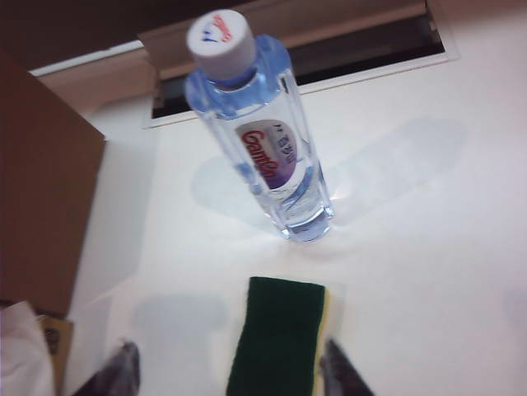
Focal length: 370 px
Question: Which way in the onboard image, up or down, gets the tool pointing at the sponge?
Answer: down

Question: Work out how far left or right the sponge is from the claw. Report lengths in centimetres. Just the number. Use signs: + is right.
Answer: 1.2

Question: Is the sponge beyond where the jaws end up after a 30 centimetres advance along their pointing direction?
Answer: Nope.

Question: How far ahead, along the approach direction, is the brown cardboard box at (52, 148) from the gripper fingers in centimetres? Just the number.
Answer: 31.4

Question: Right or left: which way to slide the gripper toward the brown cardboard box at (52, 148)?
Answer: left

